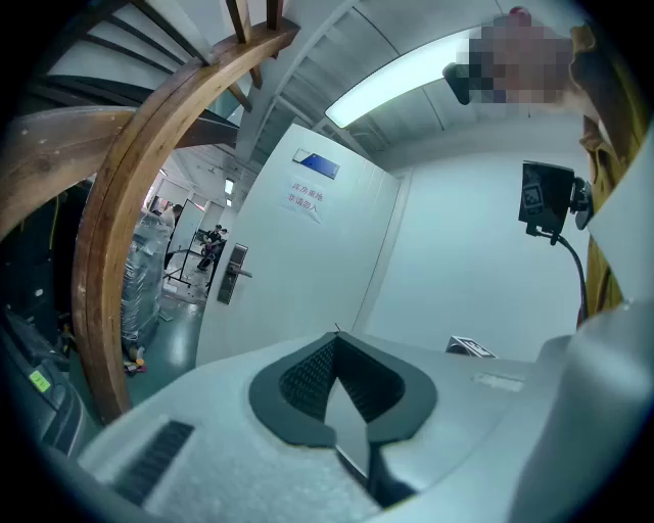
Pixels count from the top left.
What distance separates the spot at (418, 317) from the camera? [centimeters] 69.0
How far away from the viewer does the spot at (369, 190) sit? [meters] 0.961
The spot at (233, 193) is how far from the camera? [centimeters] 323.0
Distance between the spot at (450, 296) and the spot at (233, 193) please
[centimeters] 431.2
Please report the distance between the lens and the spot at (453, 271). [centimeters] 63.4
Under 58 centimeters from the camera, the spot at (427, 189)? nope
